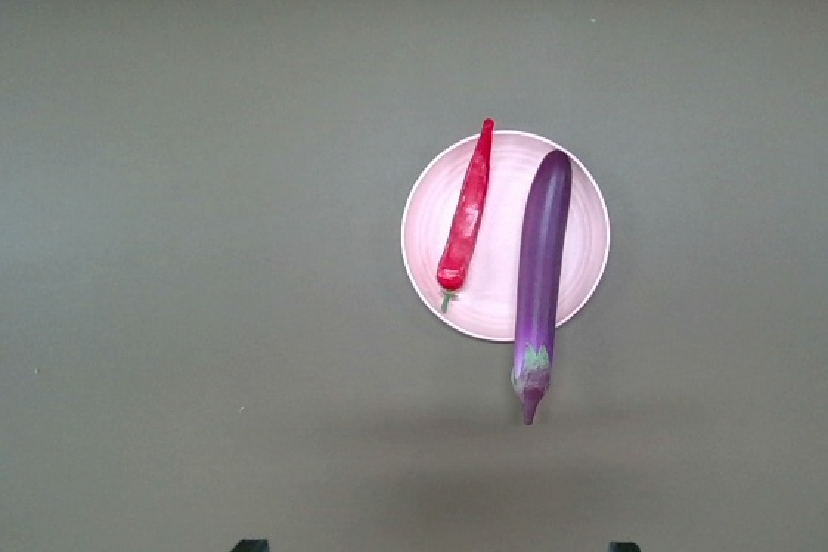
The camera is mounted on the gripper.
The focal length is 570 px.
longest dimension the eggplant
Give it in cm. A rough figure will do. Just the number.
24
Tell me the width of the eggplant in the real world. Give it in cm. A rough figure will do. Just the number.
4
